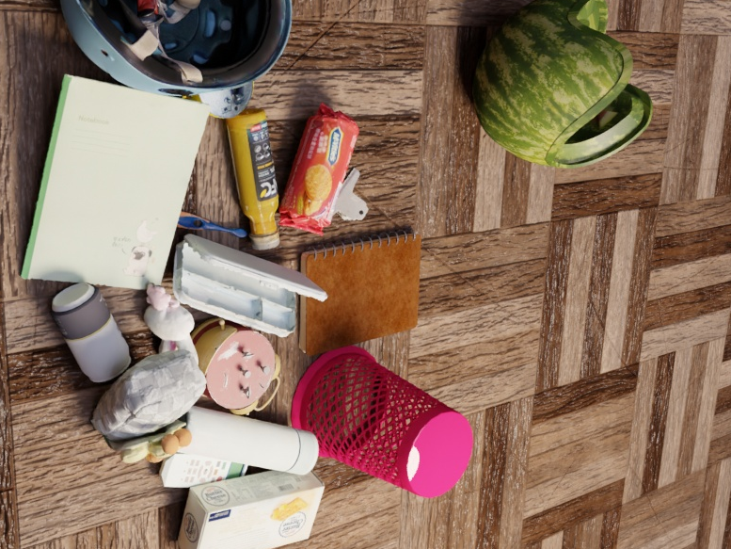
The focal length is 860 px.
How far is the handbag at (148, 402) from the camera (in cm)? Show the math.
Opposite edges: (104, 438), (197, 358)
Real size across the line of sight ≈ 15.3 cm
Apparent size = √((197 − 104)² + (438 − 358)²) = 123 px
Depth = focal length × real size / apparent size = 860 × 15.3 / 123 = 107.0 cm
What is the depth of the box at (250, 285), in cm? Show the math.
Opposite edges: (175, 246), (327, 299)
Real size across the line of sight ≈ 21.4 cm
Apparent size = √((327 − 175)² + (299 − 246)²) = 161 px
Depth = focal length × real size / apparent size = 860 × 21.4 / 161 = 114.3 cm
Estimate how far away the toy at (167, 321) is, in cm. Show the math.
Opposite edges: (157, 284), (162, 353)
Real size across the line of sight ≈ 8.9 cm
Apparent size = √((162 − 157)² + (353 − 284)²) = 69 px
Depth = focal length × real size / apparent size = 860 × 8.9 / 69 = 110.9 cm
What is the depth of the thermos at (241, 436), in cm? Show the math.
Opposite edges: (186, 428), (318, 453)
Real size across the line of sight ≈ 19.1 cm
Apparent size = √((318 − 186)² + (453 − 428)²) = 134 px
Depth = focal length × real size / apparent size = 860 × 19.1 / 134 = 122.6 cm
